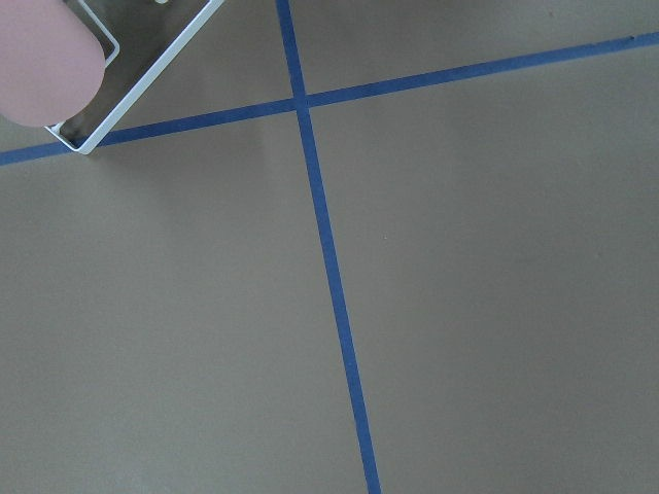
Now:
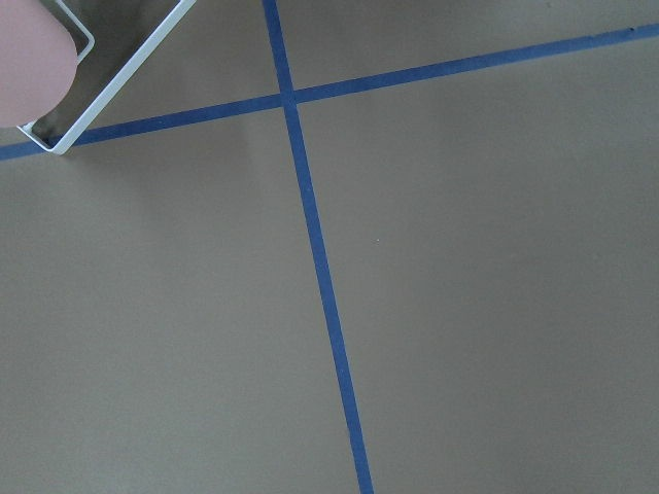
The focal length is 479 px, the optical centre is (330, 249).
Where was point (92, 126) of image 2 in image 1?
[116, 127]
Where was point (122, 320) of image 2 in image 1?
[140, 312]
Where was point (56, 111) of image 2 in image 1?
[82, 113]
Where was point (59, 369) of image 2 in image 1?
[79, 358]
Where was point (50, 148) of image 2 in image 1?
[77, 148]
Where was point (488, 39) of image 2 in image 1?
[492, 47]
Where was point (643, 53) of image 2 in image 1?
[642, 60]
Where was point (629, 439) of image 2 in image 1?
[631, 436]
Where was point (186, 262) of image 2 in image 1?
[202, 258]
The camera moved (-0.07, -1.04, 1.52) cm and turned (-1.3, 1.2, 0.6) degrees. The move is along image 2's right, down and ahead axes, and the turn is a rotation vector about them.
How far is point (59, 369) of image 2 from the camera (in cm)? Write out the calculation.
Match in image 1: (79, 358)
Lens distortion: small
Corrected for the turn = (79, 358) rotated by (1.3, -1.2, -0.6) degrees = (68, 350)
Shift in y = 350 - 369 = -19 px
Pixels from centre = 350 - 249 = 101 px
Depth = (focal length * move down - pixels from centre * move ahead) / shift = (479 * (-1.04) - 101 * 1.52) / (-19) = (-498.16 - 153.52) / (-19) = -651.68 / (-19) = 34.3 cm
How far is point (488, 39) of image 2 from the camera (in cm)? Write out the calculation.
Match in image 1: (492, 47)
Lens distortion: small
Corrected for the turn = (492, 47) rotated by (1.3, -1.2, -0.6) degrees = (480, 34)
Shift in x = 480 - 488 = -8 px, too small to triangulate
Depth ~ 35.7 cm
